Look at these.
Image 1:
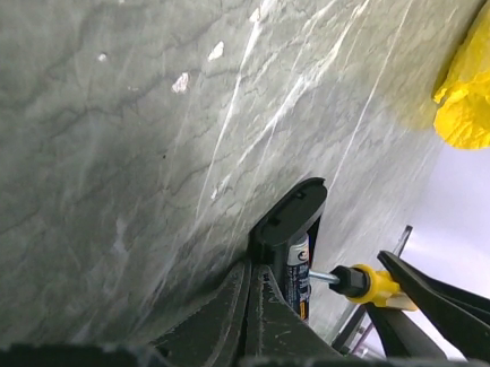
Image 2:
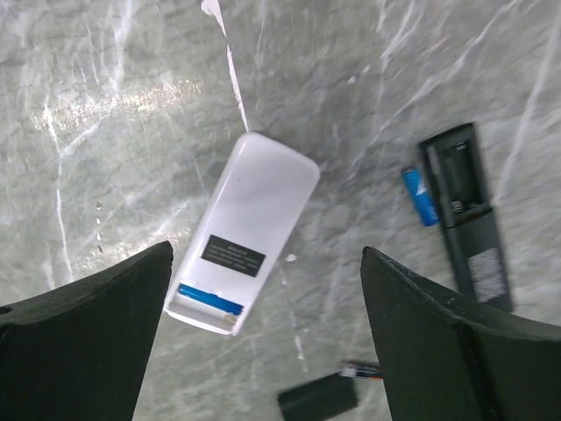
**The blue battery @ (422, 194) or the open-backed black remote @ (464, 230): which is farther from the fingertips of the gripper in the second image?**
The open-backed black remote

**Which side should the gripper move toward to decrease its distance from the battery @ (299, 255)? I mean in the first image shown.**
Right

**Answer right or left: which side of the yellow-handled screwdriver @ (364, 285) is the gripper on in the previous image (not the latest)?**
Left

